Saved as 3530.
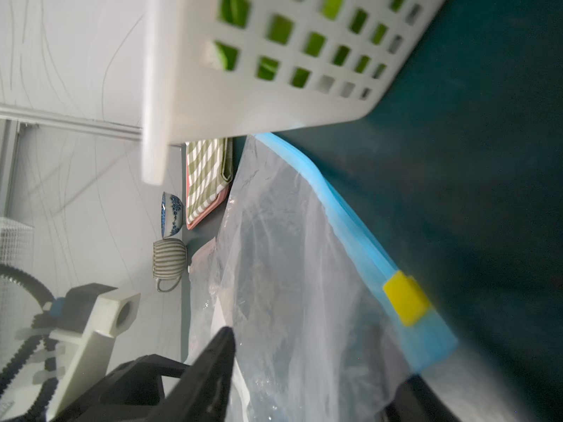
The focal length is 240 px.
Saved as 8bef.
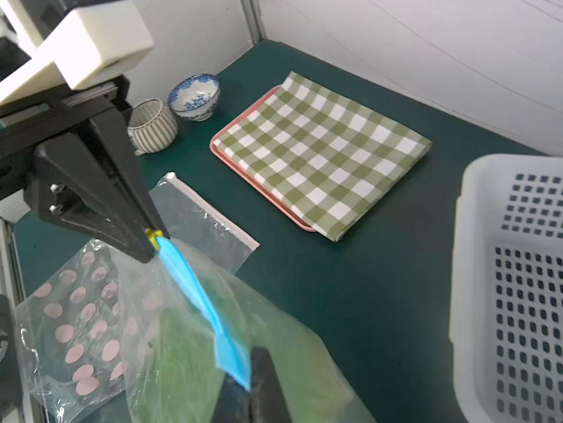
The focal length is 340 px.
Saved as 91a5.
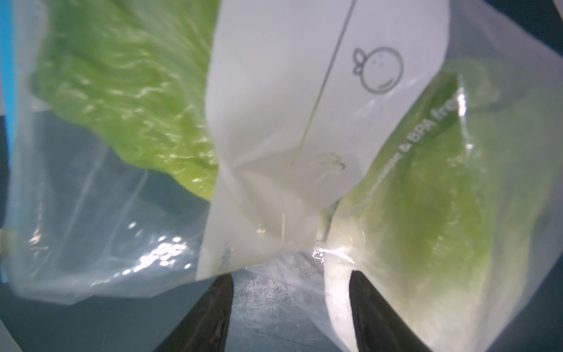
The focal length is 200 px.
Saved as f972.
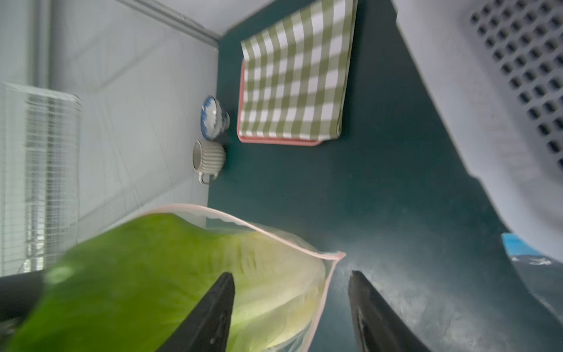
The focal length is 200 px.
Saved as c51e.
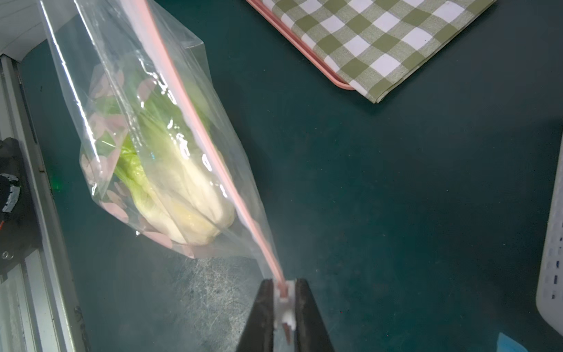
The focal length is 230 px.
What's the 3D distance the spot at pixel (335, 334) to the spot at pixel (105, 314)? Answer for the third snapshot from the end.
28.3 cm

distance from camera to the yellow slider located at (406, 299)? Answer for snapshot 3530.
10.2 cm

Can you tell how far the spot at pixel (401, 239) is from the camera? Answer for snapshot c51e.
24.4 cm

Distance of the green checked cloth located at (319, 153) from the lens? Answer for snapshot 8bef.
59.1 cm

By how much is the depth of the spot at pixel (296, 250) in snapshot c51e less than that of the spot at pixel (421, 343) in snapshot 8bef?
15.4 cm

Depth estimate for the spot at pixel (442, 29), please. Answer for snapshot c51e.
28.0 cm

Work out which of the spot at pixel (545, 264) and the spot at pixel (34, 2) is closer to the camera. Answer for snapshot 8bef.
the spot at pixel (34, 2)

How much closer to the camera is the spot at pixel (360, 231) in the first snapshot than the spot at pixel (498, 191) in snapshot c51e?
10.8 cm

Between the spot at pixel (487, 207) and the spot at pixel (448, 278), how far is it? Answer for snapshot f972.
8.6 cm

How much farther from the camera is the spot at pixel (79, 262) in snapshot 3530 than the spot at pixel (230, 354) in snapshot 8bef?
58.2 cm

